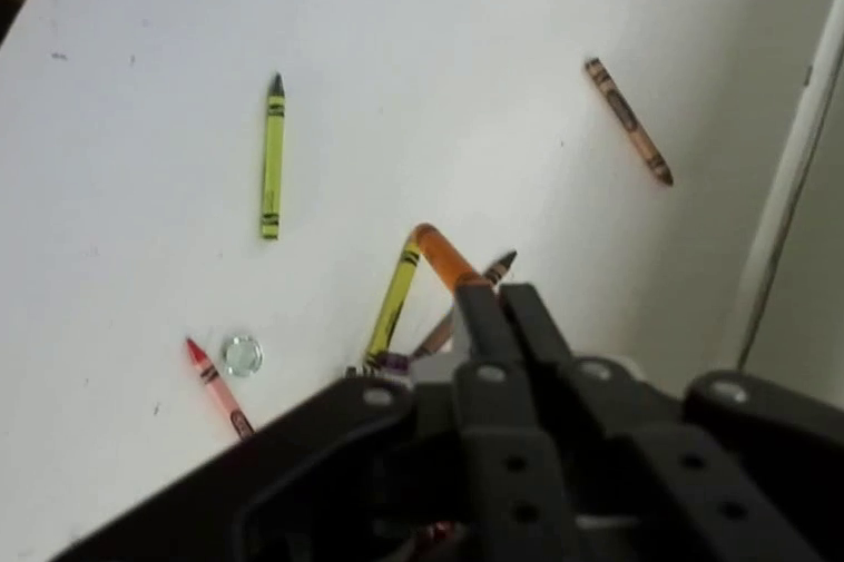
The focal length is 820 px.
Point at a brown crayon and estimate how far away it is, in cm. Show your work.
Pixel: (597, 72)
Edges: (588, 60), (670, 185)
Apparent size = sqrt((670 - 588)**2 + (185 - 60)**2) = 149 px
Actual size ~ 8.9 cm
Distance from the camera = focal length * actual size / apparent size = 820 * 8.9 / 149 = 49.0 cm
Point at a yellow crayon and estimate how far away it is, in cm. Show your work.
Pixel: (275, 91)
Edges: (269, 238), (276, 75)
Apparent size = sqrt((276 - 269)**2 + (238 - 75)**2) = 163 px
Actual size ~ 9.0 cm
Distance from the camera = focal length * actual size / apparent size = 820 * 9.0 / 163 = 45.3 cm
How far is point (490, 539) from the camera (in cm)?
8.5
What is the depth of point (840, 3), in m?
0.523
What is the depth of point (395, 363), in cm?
42.7
